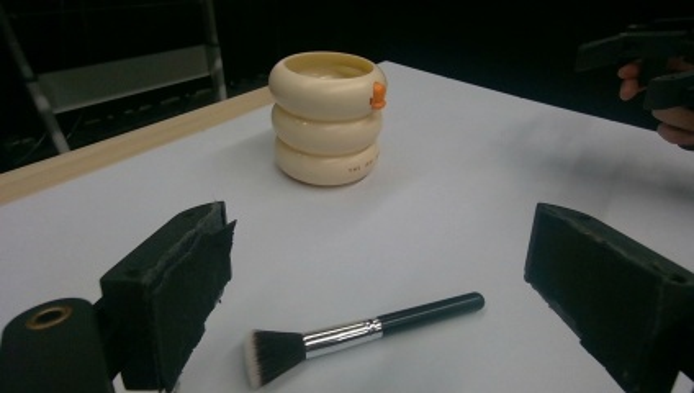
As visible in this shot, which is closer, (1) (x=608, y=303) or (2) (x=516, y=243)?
(1) (x=608, y=303)

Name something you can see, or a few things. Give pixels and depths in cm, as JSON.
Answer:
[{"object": "brush", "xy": [360, 333], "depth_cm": 20.6}]

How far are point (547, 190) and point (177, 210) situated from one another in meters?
0.346

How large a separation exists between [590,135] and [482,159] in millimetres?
187

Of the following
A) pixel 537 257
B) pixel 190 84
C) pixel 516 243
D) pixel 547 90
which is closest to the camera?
pixel 537 257

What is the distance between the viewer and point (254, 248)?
265mm

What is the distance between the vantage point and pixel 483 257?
273mm

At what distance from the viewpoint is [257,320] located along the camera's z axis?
218mm

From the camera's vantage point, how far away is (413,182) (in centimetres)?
34.9

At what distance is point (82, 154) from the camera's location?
0.390 m

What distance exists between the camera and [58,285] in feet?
0.744

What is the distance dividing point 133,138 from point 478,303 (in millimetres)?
418

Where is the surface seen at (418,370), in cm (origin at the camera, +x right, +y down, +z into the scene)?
(4.0, 9.8, 20.0)

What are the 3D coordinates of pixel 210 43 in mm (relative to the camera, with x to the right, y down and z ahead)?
(-643, -720, 1659)

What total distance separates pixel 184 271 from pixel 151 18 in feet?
6.574

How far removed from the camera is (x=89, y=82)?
144.2cm

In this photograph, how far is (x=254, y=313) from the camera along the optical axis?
8.74 inches

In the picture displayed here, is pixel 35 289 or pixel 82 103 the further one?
pixel 82 103
